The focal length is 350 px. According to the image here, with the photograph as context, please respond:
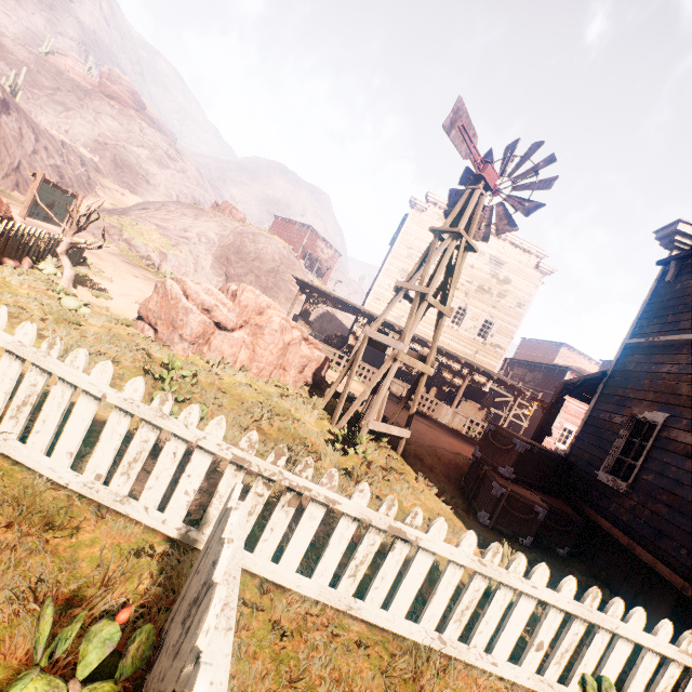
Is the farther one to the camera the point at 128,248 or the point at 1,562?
the point at 128,248

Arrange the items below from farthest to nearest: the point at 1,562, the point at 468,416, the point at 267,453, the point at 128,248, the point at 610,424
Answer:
the point at 128,248 > the point at 468,416 > the point at 610,424 > the point at 267,453 > the point at 1,562

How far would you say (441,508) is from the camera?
6348 millimetres

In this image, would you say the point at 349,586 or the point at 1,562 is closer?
the point at 1,562

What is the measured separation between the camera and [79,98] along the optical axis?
54438 mm

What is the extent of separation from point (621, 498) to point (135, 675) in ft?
26.4

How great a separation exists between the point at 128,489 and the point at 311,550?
1.85 m

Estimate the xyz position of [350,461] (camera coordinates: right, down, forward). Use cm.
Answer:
(10, 230, 690)

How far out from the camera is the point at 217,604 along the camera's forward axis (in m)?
1.21

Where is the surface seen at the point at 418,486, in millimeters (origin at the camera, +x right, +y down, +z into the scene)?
(1478, 2836, 7008)

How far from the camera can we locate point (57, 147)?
39938 millimetres

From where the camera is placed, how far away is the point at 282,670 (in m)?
2.17

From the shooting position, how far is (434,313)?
23.3 metres

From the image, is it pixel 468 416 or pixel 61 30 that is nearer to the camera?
pixel 468 416

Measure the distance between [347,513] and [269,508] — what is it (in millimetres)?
1565

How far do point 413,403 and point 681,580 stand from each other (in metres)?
5.09

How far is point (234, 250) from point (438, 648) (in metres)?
35.5

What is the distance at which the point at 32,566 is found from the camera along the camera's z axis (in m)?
2.08

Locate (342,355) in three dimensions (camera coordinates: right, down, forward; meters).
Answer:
(-0.21, 0.51, 19.34)

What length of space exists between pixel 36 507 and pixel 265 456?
8.91 feet

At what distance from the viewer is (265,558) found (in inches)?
110

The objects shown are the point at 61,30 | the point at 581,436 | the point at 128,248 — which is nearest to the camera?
the point at 581,436

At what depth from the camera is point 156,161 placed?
60.5m
